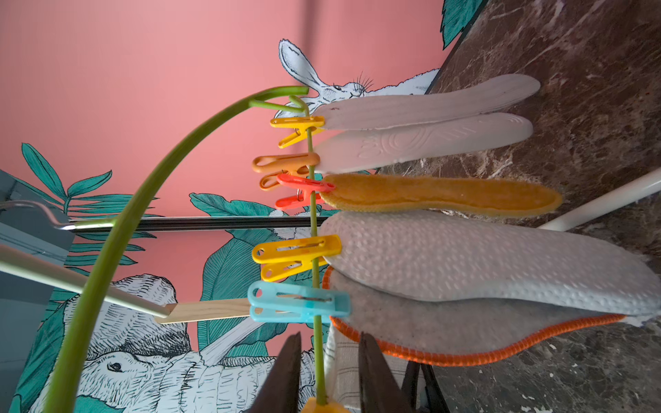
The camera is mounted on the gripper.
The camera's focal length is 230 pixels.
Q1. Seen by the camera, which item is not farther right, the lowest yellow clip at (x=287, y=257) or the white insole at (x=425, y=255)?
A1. the lowest yellow clip

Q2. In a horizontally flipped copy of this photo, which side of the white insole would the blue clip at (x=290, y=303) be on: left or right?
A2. right

